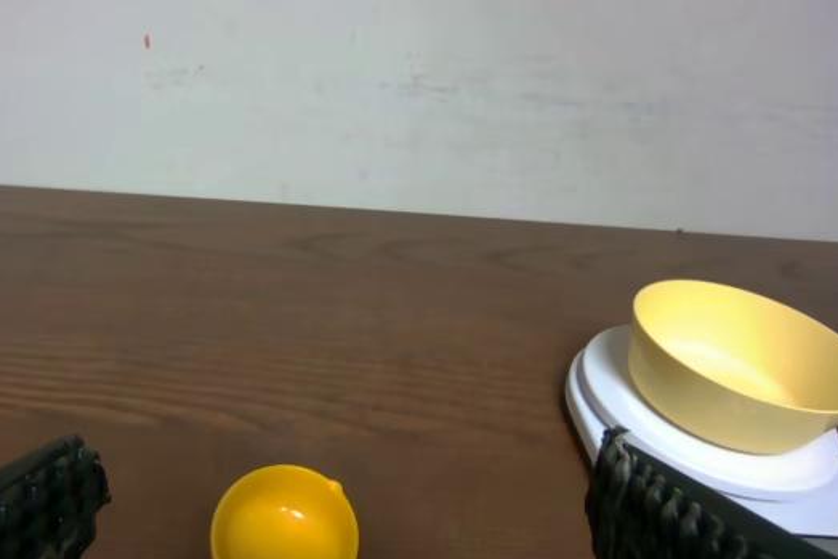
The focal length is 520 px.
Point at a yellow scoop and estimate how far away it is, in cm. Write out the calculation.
Pixel: (284, 522)
Opposite edges: (213, 520), (354, 520)
Size in the image = 354 - 213 = 141 px
Physical size ≈ 6.3 cm
Depth = focal length · physical size / size in the image = 520 · 6.3 / 141 = 23.2 cm
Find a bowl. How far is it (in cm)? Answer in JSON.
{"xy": [742, 369], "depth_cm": 33.1}
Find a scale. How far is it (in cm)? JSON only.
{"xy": [797, 487], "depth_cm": 27.2}
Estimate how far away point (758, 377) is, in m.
0.327
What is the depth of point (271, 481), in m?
0.248
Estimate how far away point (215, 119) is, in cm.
55.9
